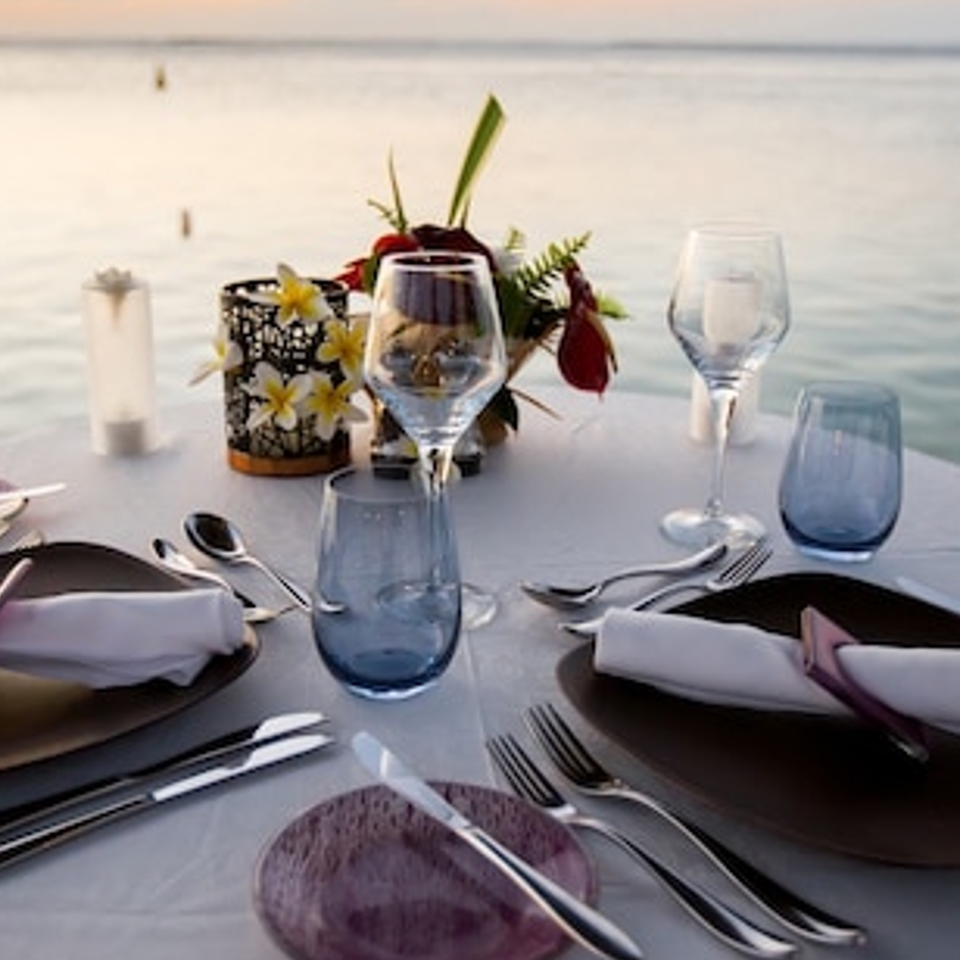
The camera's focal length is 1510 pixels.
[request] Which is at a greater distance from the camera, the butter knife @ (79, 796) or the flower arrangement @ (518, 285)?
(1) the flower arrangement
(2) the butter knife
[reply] (1) the flower arrangement
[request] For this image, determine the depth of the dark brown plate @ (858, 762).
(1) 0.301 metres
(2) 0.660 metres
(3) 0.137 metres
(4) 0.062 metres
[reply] (2) 0.660 metres
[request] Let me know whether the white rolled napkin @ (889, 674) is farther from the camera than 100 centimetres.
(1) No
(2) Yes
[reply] (1) No
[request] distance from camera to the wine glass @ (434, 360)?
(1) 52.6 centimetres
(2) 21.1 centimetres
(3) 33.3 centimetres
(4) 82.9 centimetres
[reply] (4) 82.9 centimetres
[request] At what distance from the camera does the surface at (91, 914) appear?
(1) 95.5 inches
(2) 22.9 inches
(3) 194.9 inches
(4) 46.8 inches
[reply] (2) 22.9 inches
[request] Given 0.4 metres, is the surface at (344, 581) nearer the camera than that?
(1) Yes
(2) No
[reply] (2) No
